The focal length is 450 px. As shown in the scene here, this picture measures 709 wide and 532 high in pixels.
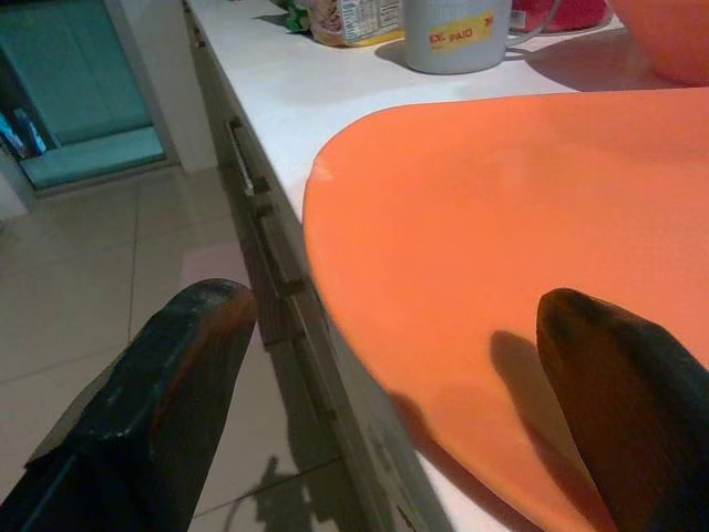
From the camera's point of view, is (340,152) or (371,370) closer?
(371,370)

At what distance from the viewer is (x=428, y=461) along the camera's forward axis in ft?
0.332

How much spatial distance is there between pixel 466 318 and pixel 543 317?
0.032 metres

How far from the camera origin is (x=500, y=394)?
0.350 feet

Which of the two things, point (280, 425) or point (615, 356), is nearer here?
point (615, 356)

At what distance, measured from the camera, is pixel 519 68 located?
32.1cm

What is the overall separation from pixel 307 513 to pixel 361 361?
85.6 centimetres

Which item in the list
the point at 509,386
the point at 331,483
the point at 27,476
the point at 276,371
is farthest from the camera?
the point at 276,371

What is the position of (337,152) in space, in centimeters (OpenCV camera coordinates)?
(-0.9, -4.9, 19.5)

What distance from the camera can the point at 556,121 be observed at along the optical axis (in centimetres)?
21.3

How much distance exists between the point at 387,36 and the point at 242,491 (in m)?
0.845

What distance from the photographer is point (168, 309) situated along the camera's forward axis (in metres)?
0.077

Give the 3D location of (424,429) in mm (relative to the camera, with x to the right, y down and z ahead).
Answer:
(15, 37, 102)

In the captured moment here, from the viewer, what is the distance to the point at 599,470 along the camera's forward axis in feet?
0.246

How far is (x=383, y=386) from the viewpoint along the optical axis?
4.23 inches

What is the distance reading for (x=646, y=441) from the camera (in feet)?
0.215

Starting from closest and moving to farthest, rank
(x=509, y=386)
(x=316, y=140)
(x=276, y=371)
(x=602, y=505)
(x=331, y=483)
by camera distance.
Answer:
(x=602, y=505) → (x=509, y=386) → (x=316, y=140) → (x=331, y=483) → (x=276, y=371)

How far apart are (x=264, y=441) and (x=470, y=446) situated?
0.948 meters

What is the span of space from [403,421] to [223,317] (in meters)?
0.049

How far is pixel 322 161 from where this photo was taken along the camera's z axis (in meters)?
0.191

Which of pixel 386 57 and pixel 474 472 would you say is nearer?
pixel 474 472

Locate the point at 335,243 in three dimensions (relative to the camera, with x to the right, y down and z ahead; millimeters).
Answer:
(-8, -8, 152)

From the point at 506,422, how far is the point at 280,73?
363mm
